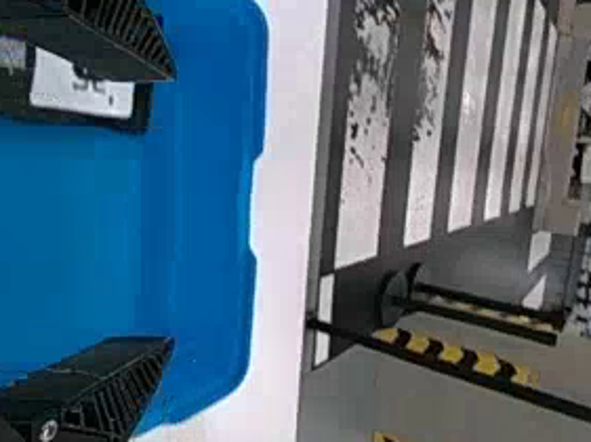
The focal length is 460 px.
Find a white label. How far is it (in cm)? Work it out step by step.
Pixel: (64, 91)
Opposite edges: (34, 77), (134, 92)
Apparent size = √((134 - 34)² + (92 - 77)²) = 101 px
Actual size ≈ 6.1 cm
Depth = focal length × actual size / apparent size = 460 × 6.1 / 101 = 27.8 cm
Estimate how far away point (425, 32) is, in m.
2.529
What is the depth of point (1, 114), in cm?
26.3
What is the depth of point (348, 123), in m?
2.000
